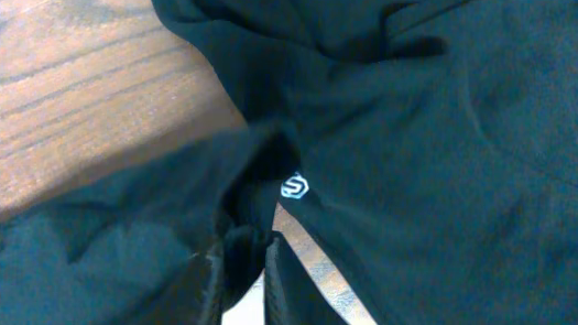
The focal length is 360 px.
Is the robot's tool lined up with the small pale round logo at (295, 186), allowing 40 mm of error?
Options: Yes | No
No
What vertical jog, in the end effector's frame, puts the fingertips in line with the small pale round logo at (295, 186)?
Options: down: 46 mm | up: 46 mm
down: 46 mm
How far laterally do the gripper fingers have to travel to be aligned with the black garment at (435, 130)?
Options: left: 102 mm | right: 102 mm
right: 102 mm
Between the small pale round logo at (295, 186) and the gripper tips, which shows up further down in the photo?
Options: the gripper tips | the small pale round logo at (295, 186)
the gripper tips
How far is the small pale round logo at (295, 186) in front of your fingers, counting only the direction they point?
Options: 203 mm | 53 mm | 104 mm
104 mm
